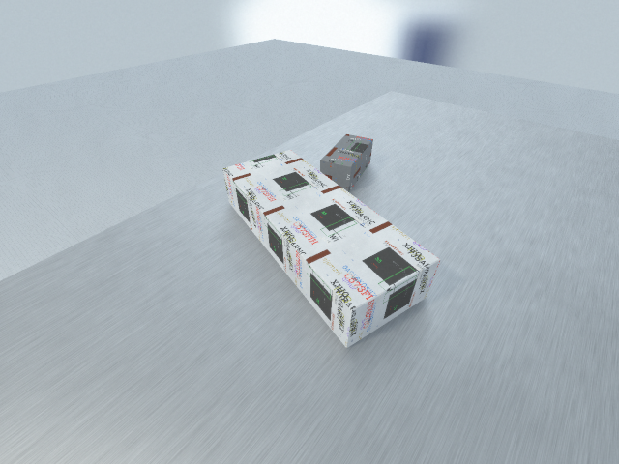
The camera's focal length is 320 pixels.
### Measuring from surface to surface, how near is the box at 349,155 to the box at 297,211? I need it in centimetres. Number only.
3

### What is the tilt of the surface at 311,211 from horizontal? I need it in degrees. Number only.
0

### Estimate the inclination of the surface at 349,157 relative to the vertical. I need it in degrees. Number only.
90

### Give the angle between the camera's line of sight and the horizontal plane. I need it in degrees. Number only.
40

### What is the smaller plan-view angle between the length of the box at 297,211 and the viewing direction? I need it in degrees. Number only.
33

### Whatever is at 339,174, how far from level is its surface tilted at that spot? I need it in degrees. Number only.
90

